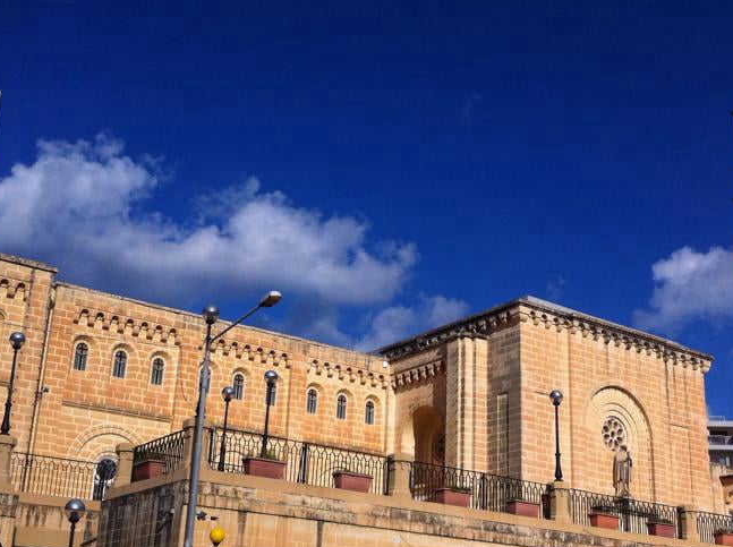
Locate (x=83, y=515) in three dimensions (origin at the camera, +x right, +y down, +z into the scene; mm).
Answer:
(-6906, 5924, 23580)

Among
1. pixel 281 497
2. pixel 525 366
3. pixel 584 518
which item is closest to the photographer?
pixel 281 497

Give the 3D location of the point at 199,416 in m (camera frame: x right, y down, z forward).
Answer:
(-3.05, 2.63, 17.74)

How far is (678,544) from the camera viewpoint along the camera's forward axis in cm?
2511

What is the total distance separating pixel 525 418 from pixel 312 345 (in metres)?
9.08

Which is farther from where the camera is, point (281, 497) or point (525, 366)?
point (525, 366)

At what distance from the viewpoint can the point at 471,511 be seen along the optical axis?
71.5 ft

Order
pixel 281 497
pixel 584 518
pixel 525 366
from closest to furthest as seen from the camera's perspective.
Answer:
pixel 281 497
pixel 584 518
pixel 525 366

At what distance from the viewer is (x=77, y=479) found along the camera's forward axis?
28.1m

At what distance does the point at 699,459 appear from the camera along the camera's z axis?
35.5m

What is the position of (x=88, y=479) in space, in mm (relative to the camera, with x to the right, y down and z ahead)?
(-8006, 5963, 27937)

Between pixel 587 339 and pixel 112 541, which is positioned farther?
pixel 587 339

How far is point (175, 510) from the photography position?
60.5ft

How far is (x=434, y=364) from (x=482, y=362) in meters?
2.55

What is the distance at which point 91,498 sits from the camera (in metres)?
28.1

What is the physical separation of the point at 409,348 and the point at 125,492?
1725cm

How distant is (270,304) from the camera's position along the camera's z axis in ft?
60.1

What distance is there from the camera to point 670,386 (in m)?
35.9

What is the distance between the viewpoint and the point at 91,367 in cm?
3128

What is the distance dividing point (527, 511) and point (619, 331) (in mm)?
13378

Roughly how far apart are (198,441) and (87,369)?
1473cm

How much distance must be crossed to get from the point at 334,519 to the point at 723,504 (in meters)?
27.6

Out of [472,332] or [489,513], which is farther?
[472,332]
